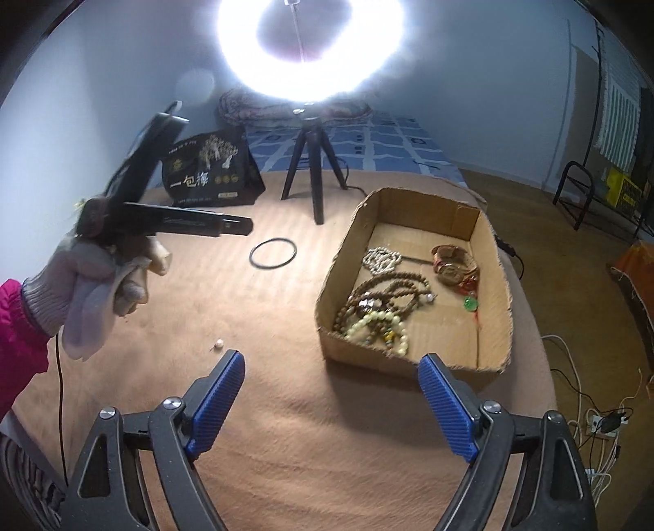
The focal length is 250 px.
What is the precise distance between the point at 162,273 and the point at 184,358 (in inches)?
4.08

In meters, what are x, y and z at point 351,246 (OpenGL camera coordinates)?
(0.025, 0.043, -0.288)

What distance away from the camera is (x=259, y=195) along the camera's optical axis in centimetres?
49.8

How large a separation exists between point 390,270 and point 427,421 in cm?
18.8

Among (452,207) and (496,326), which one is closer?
(496,326)

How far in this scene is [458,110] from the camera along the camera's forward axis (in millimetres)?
1182

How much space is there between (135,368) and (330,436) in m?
0.248

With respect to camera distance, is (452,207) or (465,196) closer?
(452,207)

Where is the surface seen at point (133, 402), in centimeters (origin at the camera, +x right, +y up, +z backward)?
(-22.9, -13.8, -20.1)

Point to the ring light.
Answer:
[311,49]

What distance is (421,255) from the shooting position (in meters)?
0.329

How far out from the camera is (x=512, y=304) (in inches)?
11.16

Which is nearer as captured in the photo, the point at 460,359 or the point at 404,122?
the point at 460,359

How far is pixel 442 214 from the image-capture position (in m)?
0.346

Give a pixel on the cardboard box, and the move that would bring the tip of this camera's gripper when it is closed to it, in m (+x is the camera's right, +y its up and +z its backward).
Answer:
(409,370), offset (0.063, -0.033, -0.057)

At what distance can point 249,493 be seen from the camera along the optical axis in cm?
15.2

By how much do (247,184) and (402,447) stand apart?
1.599 ft

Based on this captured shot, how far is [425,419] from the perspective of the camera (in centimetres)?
19.4

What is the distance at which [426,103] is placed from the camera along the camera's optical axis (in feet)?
3.952
